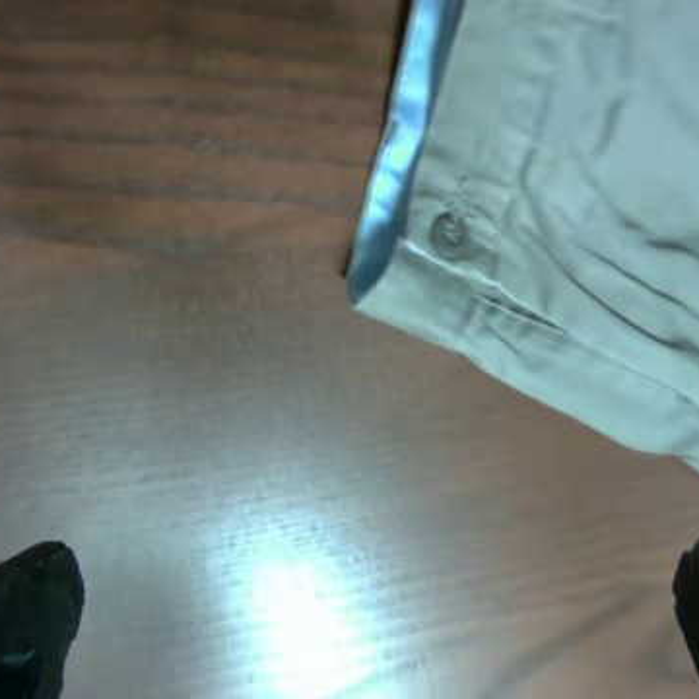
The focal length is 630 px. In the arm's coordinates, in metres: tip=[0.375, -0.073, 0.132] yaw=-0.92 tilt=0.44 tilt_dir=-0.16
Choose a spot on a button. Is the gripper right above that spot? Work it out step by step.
Button: pixel (447, 235)
Where the gripper would land: (251, 385)
Offset right in the picture ≈ 0.075 m
Offset up in the picture ≈ 0.054 m
Picture right, in the arm's axes = (cos(yaw), sin(yaw)) = (cos(-0.92), sin(-0.92)) = (0.606, -0.796)
Picture up, in the arm's axes = (-sin(yaw), cos(yaw)) = (0.796, 0.606)
Move = offset right * picture right + offset up * picture up = 0.075 * (0.606, -0.796) + 0.054 * (0.796, 0.606) = (0.088, -0.027) m
Goal = tip + move = (0.375, -0.073) + (0.088, -0.027) = (0.463, -0.100) m
Distance to move = sqrt(0.088^2 + (-0.027)^2) = 0.092 m
Lined up (within 0.02 m)? 0.092 >= 0.02, so no
